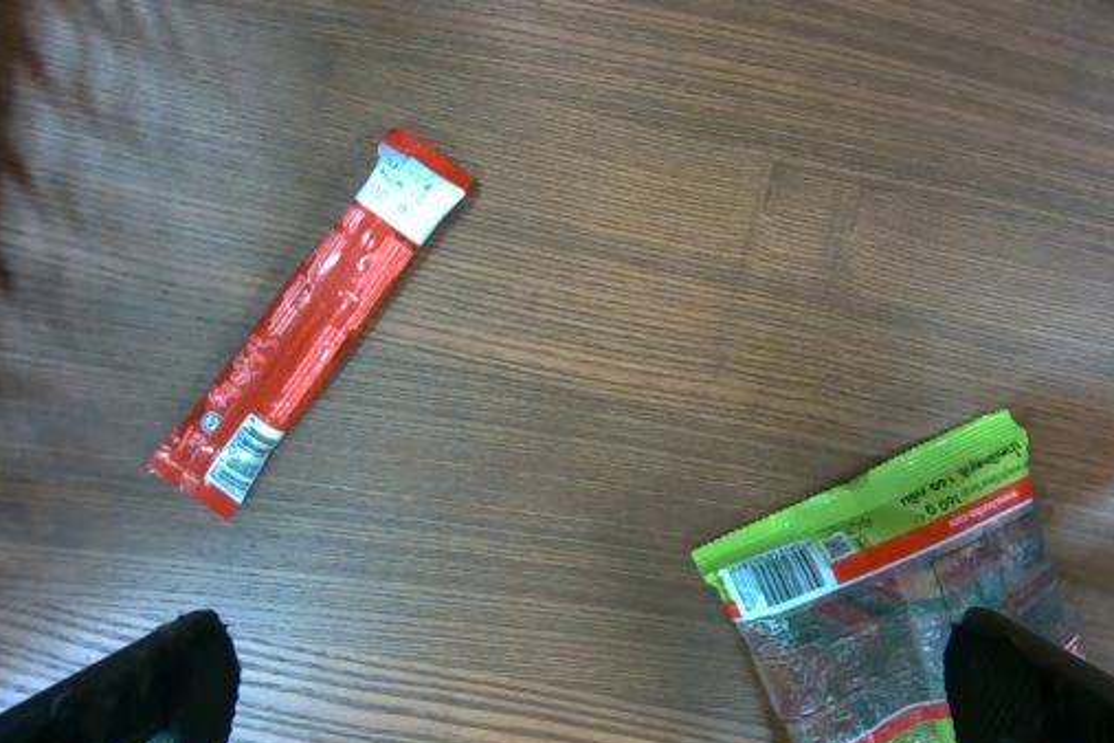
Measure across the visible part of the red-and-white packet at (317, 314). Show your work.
Real size ≈ 15.2 cm
Opposite edges: (189, 493), (437, 148)
Size in pixels = √((437 − 189)² + (493 − 148)²) = 425 px
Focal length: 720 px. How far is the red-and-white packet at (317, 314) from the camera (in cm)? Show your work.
Depth = focal length × real size / size in pixels = 720 × 15.2 / 425 = 25.8 cm
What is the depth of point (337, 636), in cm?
27.2
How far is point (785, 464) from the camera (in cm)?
28.4
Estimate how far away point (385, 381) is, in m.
0.264
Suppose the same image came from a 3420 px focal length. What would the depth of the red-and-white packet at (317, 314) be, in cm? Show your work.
Depth = focal length × real size / size in pixels = 3420 × 15.2 / 425 = 122.3 cm
